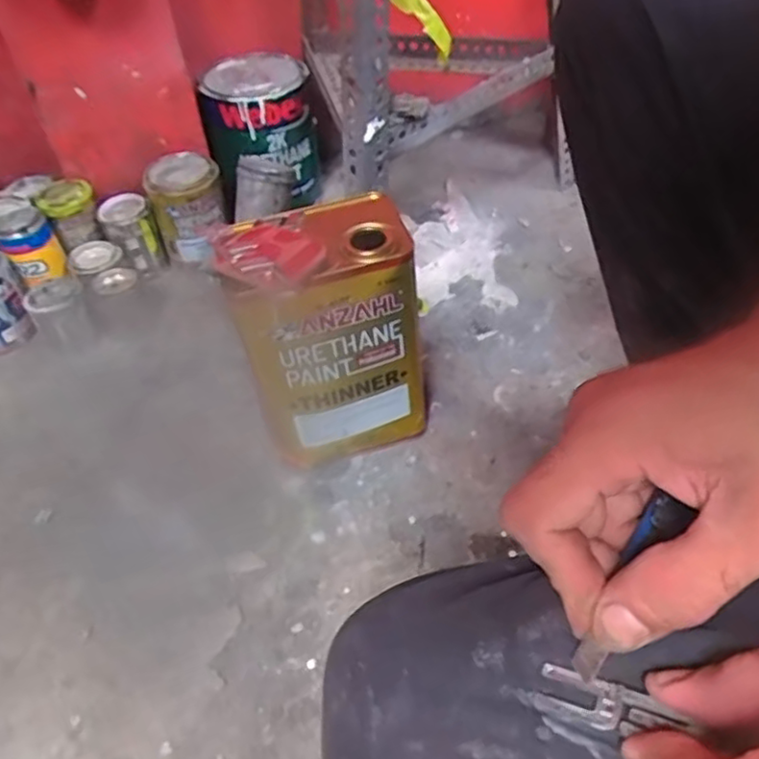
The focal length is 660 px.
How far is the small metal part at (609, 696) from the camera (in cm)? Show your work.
Endpoints: (542, 676), (691, 721)
Real size: about 5.2 cm
Size in pixels = sqrt((691 - 542)^2 + (721 - 676)^2) = 156 px
Depth = focal length * real size / size in pixels = 660 * 5.2 / 156 = 22.0 cm
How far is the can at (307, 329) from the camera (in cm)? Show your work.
Endpoints: (298, 209), (363, 451)
Real size: about 25.3 cm
Size in pixels = sqrt((363 - 298)^2 + (451 - 209)^2) = 251 px
Depth = focal length * real size / size in pixels = 660 * 25.3 / 251 = 66.5 cm
